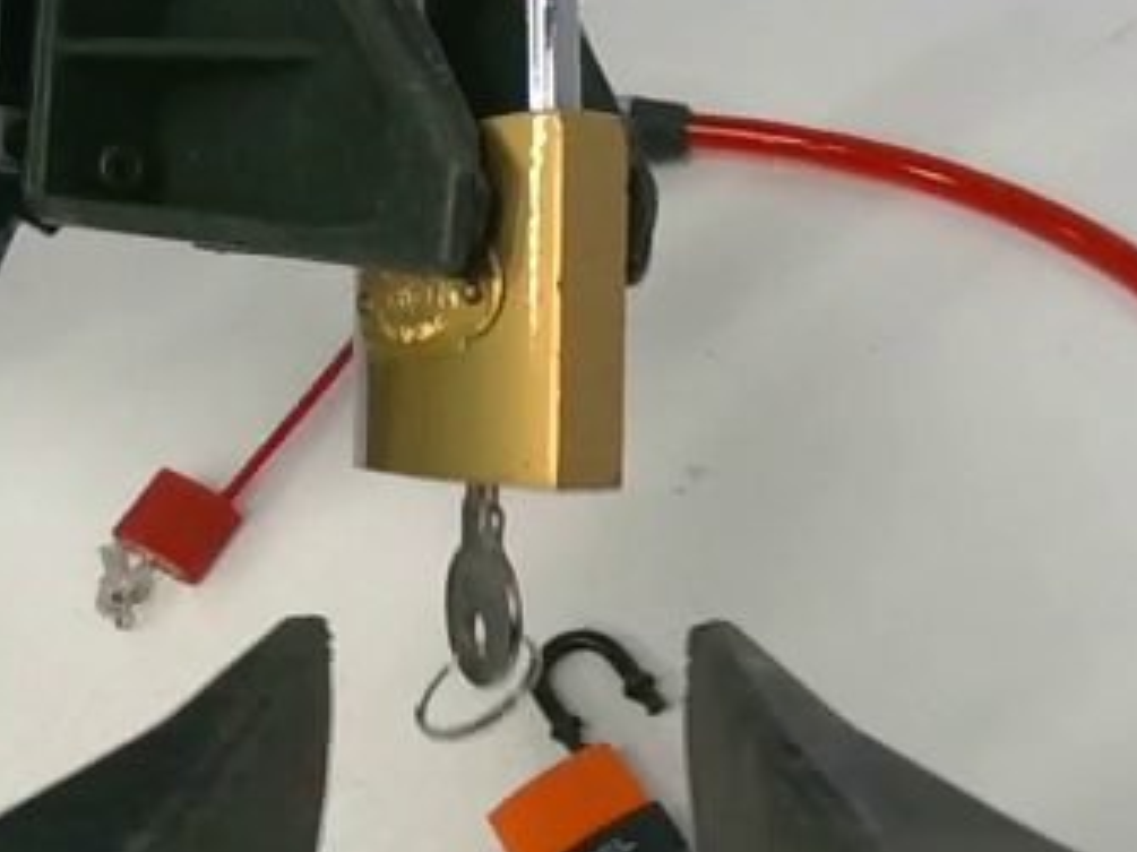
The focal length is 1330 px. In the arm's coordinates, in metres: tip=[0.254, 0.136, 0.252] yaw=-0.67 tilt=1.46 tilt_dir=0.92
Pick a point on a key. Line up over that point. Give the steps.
Key: at (487, 585)
Spot straight below the gripper: (508, 653)
Error right in the image ≈ -0.002 m
Error up in the image ≈ 0.007 m
Image right, in the arm's axes = (cos(yaw), sin(yaw)) = (cos(-0.67), sin(-0.67)) = (0.784, -0.621)
Image up, in the arm's axes = (-sin(yaw), cos(yaw)) = (0.621, 0.784)
Move = error right · image right + error up · image up = -0.002 · (0.784, -0.621) + 0.007 · (0.621, 0.784) = (0.003, 0.007) m
New position = tip + move = (0.254, 0.136) + (0.003, 0.007) = (0.257, 0.143) m
Distance to move = √(0.003² + 0.007²) = 0.008 m
Lined up already (within 0.02 m)? 0.008 < 0.02, so yes
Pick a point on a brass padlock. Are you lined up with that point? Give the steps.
Brass padlock: at (504, 307)
Spot straight below the gripper: (508, 653)
Error right in the image ≈ 0.008 m
Error up in the image ≈ 0.024 m
Image right, in the arm's axes = (cos(yaw), sin(yaw)) = (cos(-0.67), sin(-0.67)) = (0.784, -0.621)
Image up, in the arm's axes = (-sin(yaw), cos(yaw)) = (0.621, 0.784)
Move = error right · image right + error up · image up = 0.008 · (0.784, -0.621) + 0.024 · (0.621, 0.784) = (0.021, 0.014) m
New position = tip + move = (0.254, 0.136) + (0.021, 0.014) = (0.275, 0.150) m
Distance to move = √(0.021² + 0.014²) = 0.025 m
Lined up (within 0.02 m)? 0.025 ≥ 0.02, so no
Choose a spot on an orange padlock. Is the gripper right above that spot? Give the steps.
Orange padlock: at (578, 840)
Spot straight below the gripper: (508, 653)
Error right in the image ≈ -0.034 m (measured parallel to the ground, though from here the point appears right of the landing spot)
Error up in the image ≈ 0.052 m (measured parallel to the ground, though from here the point appears below the landing spot)
Image right, in the arm's axes = (cos(yaw), sin(yaw)) = (cos(-0.67), sin(-0.67)) = (0.784, -0.621)
Image up, in the arm's axes = (-sin(yaw), cos(yaw)) = (0.621, 0.784)
Move = error right · image right + error up · image up = -0.034 · (0.784, -0.621) + 0.052 · (0.621, 0.784) = (0.006, 0.062) m
New position = tip + move = (0.254, 0.136) + (0.006, 0.062) = (0.260, 0.198) m
Distance to move = √(0.006² + 0.062²) = 0.062 m
Lined up (within 0.02 m)? 0.062 ≥ 0.02, so no
